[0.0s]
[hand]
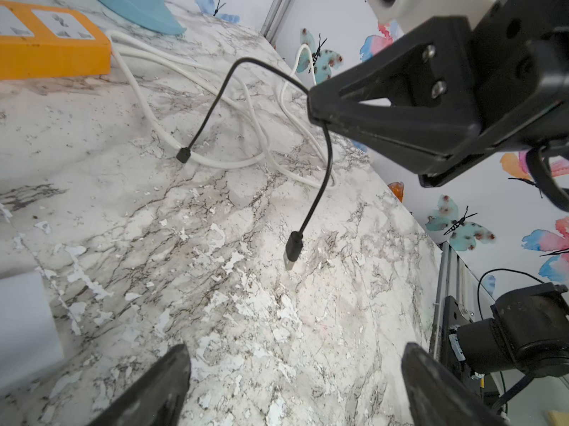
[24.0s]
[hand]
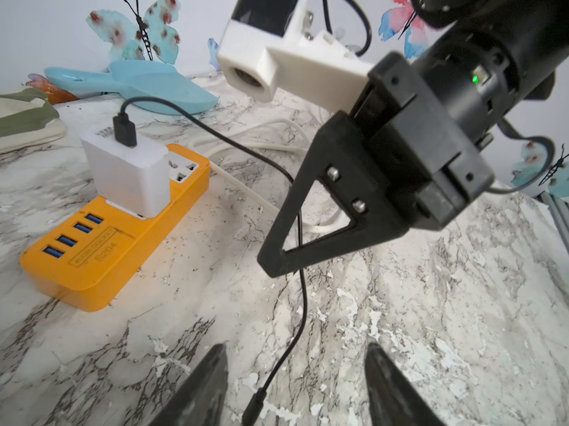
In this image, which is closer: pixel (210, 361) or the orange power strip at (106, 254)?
pixel (210, 361)
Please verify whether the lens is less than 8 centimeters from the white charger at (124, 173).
nope
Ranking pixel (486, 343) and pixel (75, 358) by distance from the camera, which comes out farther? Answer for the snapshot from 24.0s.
pixel (486, 343)
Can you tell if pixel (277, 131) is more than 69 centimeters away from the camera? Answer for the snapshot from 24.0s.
nope
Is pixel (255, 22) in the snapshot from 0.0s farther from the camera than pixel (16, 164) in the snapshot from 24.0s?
yep
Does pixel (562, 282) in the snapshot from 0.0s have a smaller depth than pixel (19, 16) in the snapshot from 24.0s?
nope
